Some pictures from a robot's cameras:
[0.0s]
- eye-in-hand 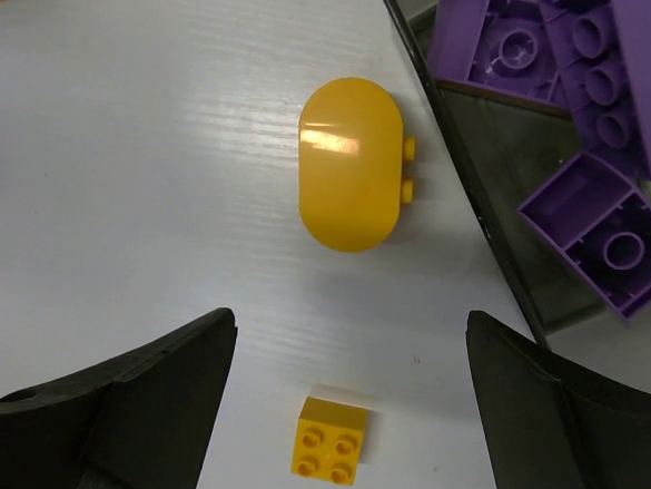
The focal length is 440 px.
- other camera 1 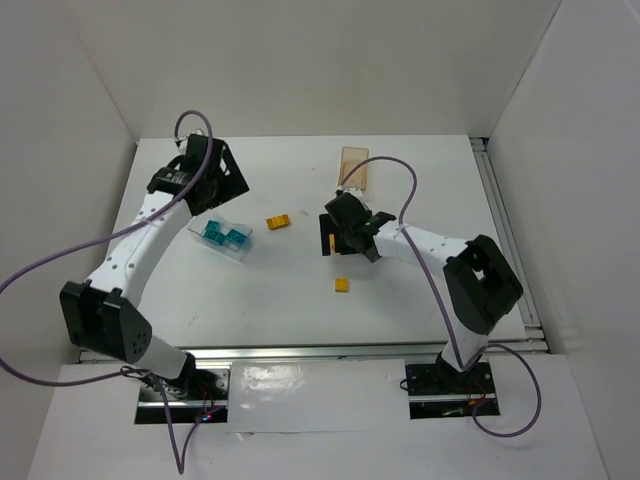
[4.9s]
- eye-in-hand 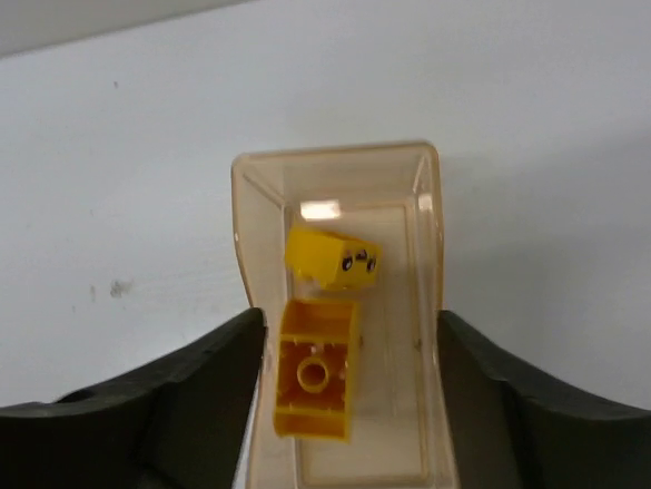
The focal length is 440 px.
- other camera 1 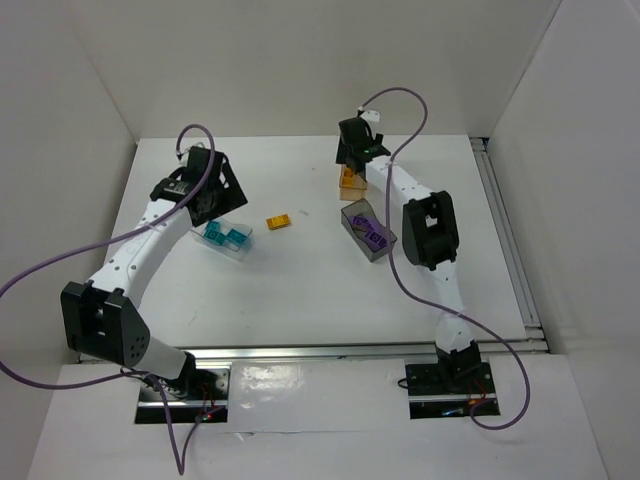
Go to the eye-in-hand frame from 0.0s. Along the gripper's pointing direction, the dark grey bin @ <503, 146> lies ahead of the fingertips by 7.4 cm.
